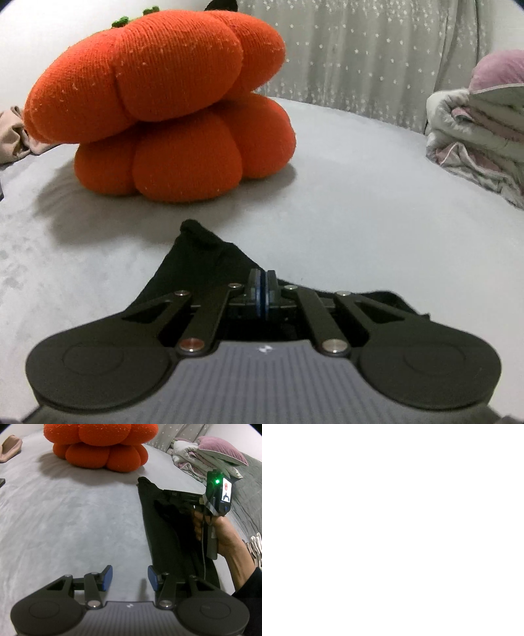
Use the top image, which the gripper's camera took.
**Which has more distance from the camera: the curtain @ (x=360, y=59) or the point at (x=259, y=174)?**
the curtain @ (x=360, y=59)

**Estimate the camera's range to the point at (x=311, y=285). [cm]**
19.6 cm

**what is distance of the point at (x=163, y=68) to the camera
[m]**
0.174 m

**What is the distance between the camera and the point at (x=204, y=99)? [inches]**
8.9 in

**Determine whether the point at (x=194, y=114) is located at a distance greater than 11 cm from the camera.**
yep

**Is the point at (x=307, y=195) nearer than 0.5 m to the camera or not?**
yep

